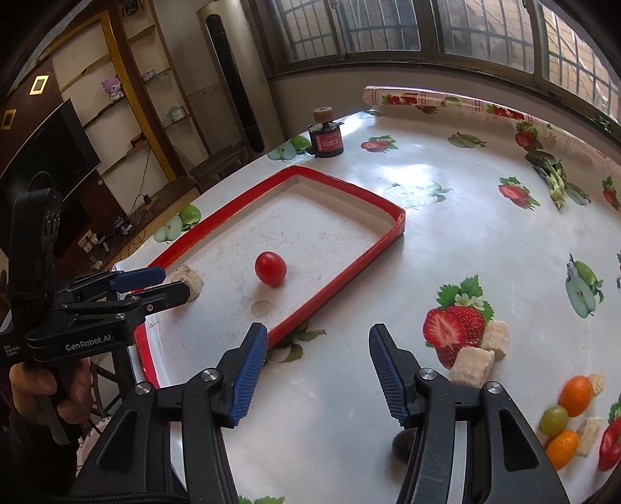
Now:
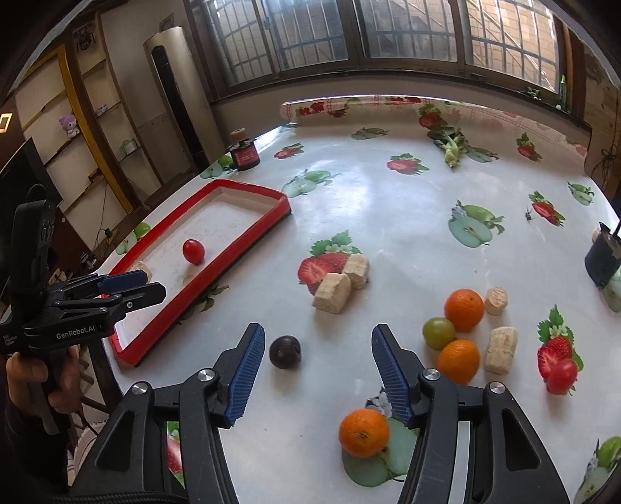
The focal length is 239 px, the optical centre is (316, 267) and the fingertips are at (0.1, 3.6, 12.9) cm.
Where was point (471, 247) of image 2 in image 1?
[582, 317]
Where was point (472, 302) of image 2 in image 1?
[584, 392]
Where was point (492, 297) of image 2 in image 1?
[595, 382]
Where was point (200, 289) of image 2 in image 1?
[286, 331]
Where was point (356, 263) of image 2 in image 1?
[501, 335]
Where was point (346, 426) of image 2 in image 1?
out of view
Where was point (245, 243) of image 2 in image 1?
[352, 273]
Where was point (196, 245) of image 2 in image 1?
[276, 261]
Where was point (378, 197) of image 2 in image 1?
[501, 233]
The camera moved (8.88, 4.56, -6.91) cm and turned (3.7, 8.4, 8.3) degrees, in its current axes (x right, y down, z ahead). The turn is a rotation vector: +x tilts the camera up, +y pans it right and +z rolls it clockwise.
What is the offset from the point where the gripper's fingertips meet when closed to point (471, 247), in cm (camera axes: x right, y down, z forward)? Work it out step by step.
Match in image 1: (582, 317)
Lens distortion: too large to triangulate
Depth ≈ 23.1 cm
Right of the camera ≈ 17.7 cm
Down from the camera ≈ -2.3 cm
From the fingertips = (right, down, depth) - fingertips = (17.7, -2.3, 23.1) - (0.1, 3.6, 12.9) = (17.6, -5.9, 10.2) cm
Between the fingers? no
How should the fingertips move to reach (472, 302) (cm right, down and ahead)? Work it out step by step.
Match in image 1: (584, 392)
Lens distortion: too large to triangulate
Depth ≈ 16.0 cm
Right of the camera ≈ 12.4 cm
Down from the camera ≈ 2.8 cm
From the fingertips = (right, down, depth) - fingertips = (12.4, 2.8, 16.0) - (0.1, 3.6, 12.9) = (12.3, -0.8, 3.1) cm
Between the fingers? no
